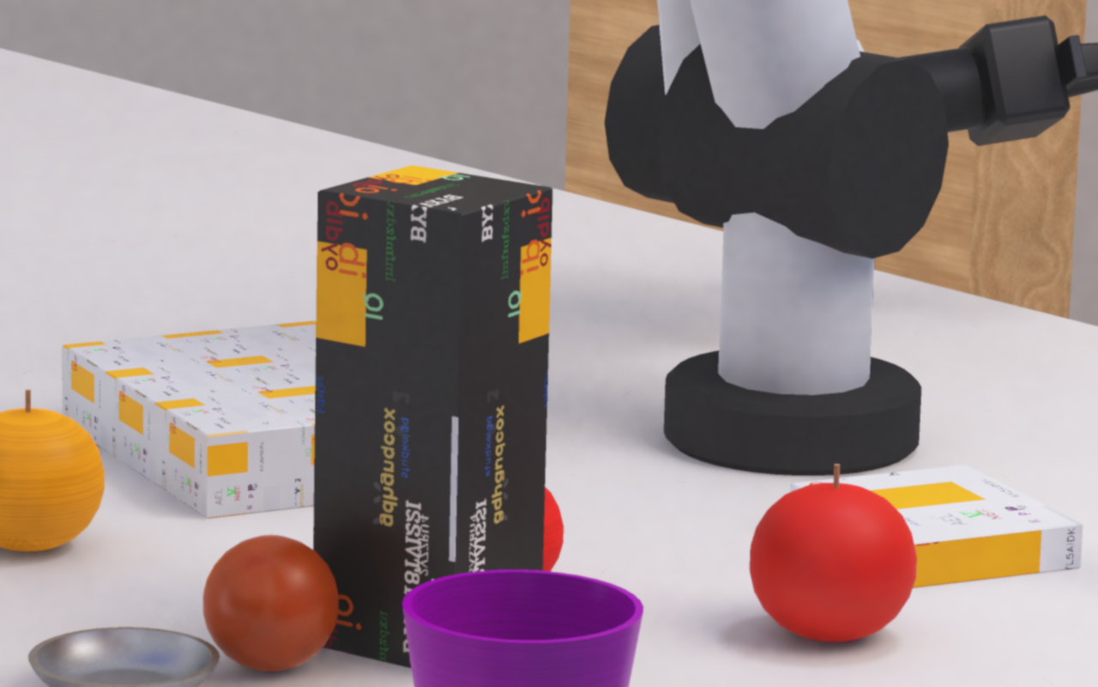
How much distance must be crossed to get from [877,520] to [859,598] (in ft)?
0.113

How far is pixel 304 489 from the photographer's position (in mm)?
2030

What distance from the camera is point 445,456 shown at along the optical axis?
177.3 centimetres

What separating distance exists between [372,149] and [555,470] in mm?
780

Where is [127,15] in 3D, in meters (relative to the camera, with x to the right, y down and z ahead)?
(-0.486, -0.377, 4.960)

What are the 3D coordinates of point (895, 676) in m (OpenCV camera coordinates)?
(0.146, 0.140, 1.811)

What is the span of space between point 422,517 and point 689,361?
0.420m

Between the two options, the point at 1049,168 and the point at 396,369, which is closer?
the point at 396,369

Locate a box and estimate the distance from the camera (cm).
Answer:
(974, 525), 195.4 cm

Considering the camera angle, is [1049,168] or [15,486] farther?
[1049,168]

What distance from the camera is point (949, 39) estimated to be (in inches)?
136.48

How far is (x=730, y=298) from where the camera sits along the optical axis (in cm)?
213.2

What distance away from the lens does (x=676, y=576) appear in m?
1.941

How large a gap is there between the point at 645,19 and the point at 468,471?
77.95 inches

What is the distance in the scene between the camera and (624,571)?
194.6 centimetres

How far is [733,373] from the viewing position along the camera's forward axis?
7.013 ft

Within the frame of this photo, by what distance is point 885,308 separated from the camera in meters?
2.453

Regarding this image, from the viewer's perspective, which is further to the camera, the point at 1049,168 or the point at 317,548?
the point at 1049,168
